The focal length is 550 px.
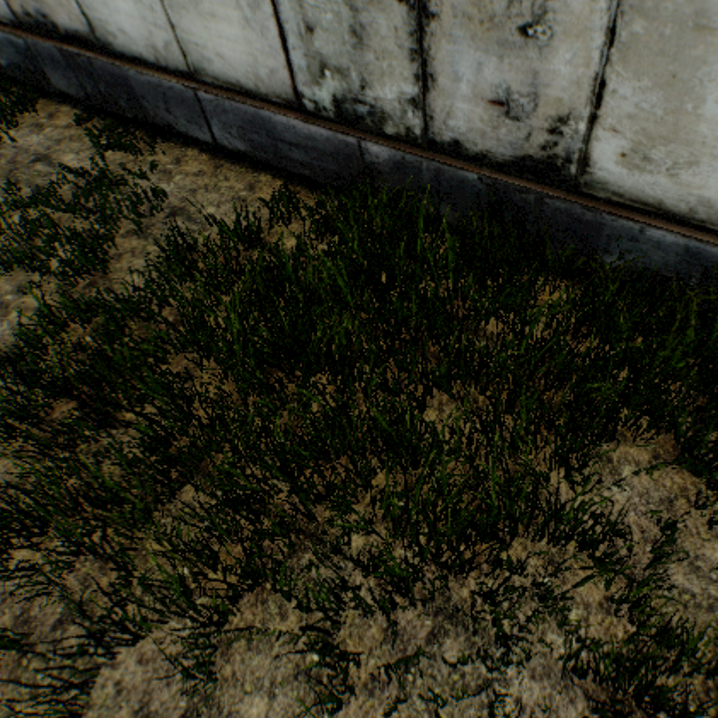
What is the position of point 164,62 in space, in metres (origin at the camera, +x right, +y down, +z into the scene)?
(-1.76, -2.76, 5.33)

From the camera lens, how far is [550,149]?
362cm

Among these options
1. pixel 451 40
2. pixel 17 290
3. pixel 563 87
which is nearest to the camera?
pixel 563 87

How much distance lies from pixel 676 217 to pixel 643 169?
1.36ft

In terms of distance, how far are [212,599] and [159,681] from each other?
60 cm

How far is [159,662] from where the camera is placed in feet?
10.9

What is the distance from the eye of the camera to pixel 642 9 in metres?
2.69

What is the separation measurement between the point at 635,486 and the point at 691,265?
1.62 m

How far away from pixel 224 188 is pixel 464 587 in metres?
4.43

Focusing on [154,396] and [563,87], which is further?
[154,396]

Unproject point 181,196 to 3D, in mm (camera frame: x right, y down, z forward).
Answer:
(-1726, -1627, 5722)

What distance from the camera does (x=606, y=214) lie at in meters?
3.70

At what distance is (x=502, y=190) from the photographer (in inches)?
161

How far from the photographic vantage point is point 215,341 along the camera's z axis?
4.00 meters

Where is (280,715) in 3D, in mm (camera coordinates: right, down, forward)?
(-403, 1931, 3049)

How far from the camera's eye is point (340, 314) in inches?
164

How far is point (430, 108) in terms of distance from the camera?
3956 mm

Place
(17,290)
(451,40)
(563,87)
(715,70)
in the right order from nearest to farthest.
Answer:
(715,70), (563,87), (451,40), (17,290)

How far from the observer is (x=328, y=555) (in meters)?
3.41

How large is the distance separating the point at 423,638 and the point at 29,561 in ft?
8.17

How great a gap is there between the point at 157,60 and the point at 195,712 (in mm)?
5313

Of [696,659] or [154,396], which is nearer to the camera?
[696,659]

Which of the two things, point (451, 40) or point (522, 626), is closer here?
point (522, 626)
